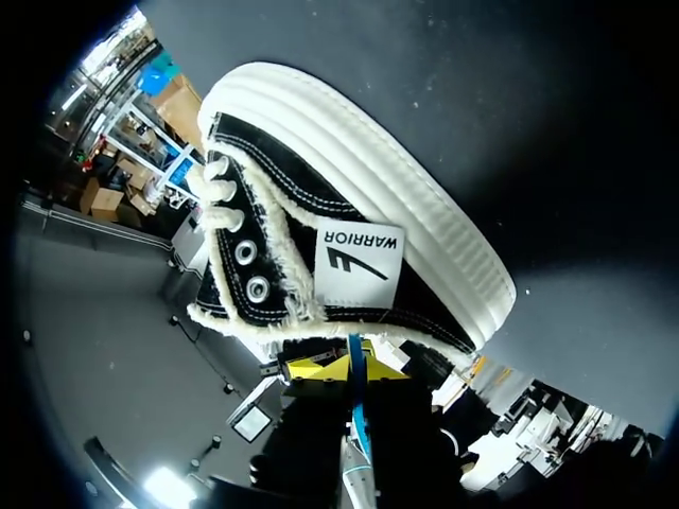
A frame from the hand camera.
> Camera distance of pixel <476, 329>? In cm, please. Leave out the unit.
9.8
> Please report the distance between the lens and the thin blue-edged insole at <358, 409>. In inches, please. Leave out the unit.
3.4
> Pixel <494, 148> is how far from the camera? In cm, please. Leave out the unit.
5.0
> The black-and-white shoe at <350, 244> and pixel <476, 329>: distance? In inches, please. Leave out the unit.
3.0
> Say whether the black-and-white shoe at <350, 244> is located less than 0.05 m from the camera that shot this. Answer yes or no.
No
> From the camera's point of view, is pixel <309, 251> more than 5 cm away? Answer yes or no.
Yes
